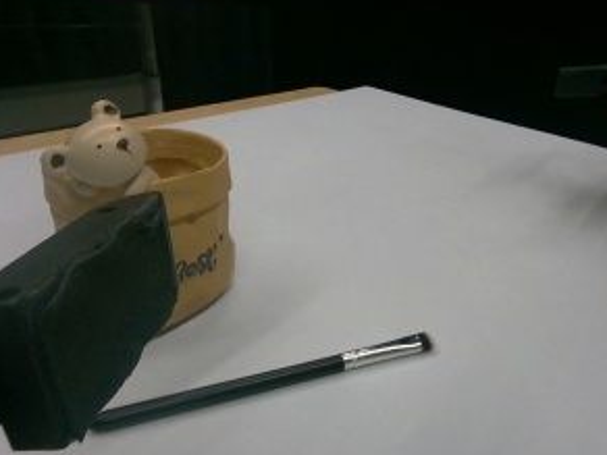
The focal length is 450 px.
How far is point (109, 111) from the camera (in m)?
0.173
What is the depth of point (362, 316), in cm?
24.0
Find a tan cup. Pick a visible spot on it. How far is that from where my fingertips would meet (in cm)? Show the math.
Where the fingertips would meet: at (406, 234), depth ~ 11.2 cm
Tan cup: at (186, 161), depth ~ 24.1 cm
Ahead = object depth - fingertip depth = 24.1 - 11.2 = 12.9 cm
Right of the fingertips ~ -10.6 cm
Down from the fingertips ~ -3.7 cm
Straight-line distance = sqrt(ahead**2 + right**2 + down**2) = sqrt(12.9**2 + (-10.6)**2 + (-3.7)**2) = 17.1 cm
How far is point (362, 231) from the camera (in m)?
0.318
